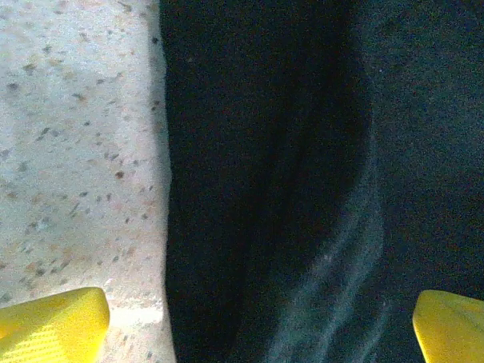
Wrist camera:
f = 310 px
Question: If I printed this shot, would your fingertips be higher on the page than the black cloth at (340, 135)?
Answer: No.

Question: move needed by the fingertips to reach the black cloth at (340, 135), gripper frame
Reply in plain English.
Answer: 0.031 metres right, 0.036 metres up and 0.054 metres forward, gripper frame.

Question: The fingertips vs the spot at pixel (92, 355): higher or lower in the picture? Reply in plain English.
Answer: In the picture, the fingertips appear higher than the spot at pixel (92, 355).

